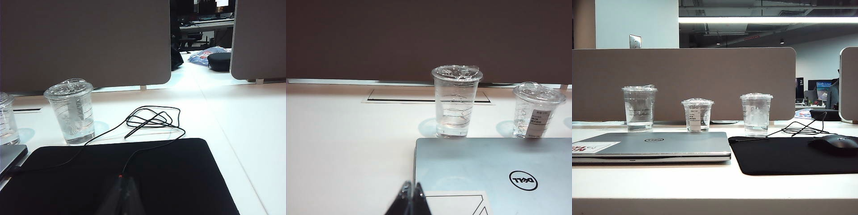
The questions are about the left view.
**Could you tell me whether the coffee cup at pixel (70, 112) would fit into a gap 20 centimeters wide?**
Yes

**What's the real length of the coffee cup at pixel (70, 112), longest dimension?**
13.7 centimeters

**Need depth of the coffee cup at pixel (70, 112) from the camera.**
40.0 centimeters

